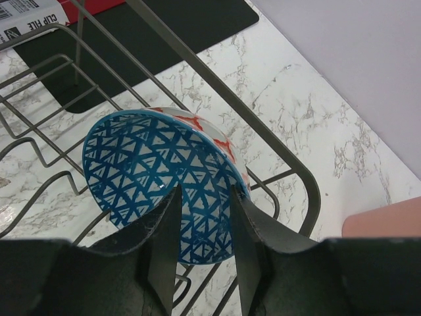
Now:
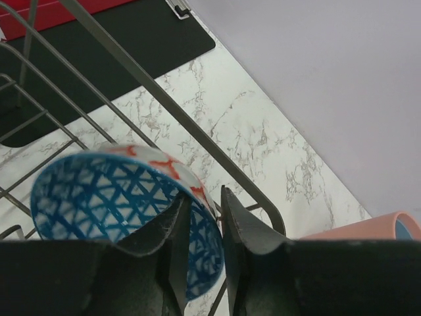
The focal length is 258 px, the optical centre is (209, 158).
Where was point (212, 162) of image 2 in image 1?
[253, 134]
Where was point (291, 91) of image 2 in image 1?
[342, 62]
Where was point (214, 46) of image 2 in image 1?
[257, 20]
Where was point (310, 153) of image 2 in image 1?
[364, 129]
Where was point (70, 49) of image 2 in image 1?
[120, 29]
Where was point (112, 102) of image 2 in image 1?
[156, 76]
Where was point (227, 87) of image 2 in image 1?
[271, 61]
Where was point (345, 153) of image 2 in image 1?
[406, 128]
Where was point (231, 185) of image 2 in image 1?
[273, 157]
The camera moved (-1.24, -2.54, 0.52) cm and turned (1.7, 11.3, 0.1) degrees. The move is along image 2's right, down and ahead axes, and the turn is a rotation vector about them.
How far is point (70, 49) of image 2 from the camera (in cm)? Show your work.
Match in image 1: (120, 29)
Lens distortion: small
Without the rotation = (120, 29) rotated by (-1.7, -11.3, -0.1) degrees = (60, 27)
Disparity in y = 27 − 49 = -22 px
Pixels from centre = 27 − 158 = -131 px
Depth = (focal length × move down − pixels from centre × move ahead) / disparity = (258 × (-2.54) − (-131) × 0.52) / (-22) = (-655.32 − (-68.12)) / (-22) = -587.2 / (-22) = 26.7 cm
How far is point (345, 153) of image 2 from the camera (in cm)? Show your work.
Match in image 1: (406, 128)
Lens distortion: small
Without the rotation = (406, 128) rotated by (-1.7, -11.3, -0.1) degrees = (335, 138)
Disparity in y = 138 − 153 = -15 px
Pixels from centre = 138 − 158 = -20 px
Depth = (focal length × move down − pixels from centre × move ahead) / disparity = (258 × (-2.54) − (-20) × 0.52) / (-15) = (-655.32 − (-10.4)) / (-15) = -644.92 / (-15) = 43.0 cm
